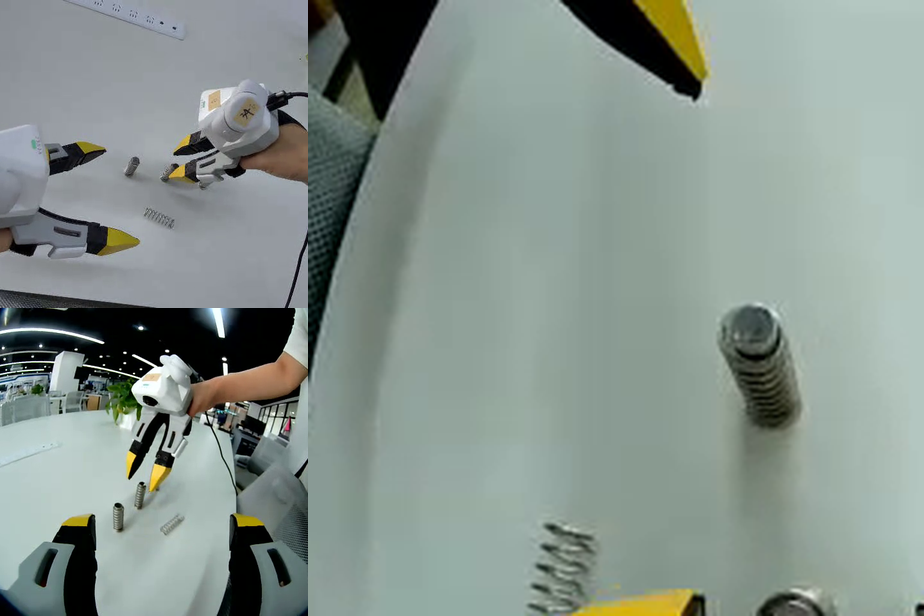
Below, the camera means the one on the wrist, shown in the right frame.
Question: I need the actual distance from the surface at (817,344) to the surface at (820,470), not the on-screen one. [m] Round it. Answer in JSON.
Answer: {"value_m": 0.04}

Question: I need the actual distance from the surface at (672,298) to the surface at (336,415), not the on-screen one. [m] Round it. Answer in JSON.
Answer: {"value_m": 0.14}

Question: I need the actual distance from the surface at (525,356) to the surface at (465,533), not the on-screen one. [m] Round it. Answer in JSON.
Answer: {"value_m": 0.06}

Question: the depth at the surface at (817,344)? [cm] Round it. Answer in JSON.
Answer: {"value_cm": 19}

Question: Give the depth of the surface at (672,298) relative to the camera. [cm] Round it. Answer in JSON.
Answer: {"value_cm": 22}

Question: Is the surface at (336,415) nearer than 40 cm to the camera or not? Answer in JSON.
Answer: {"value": true}

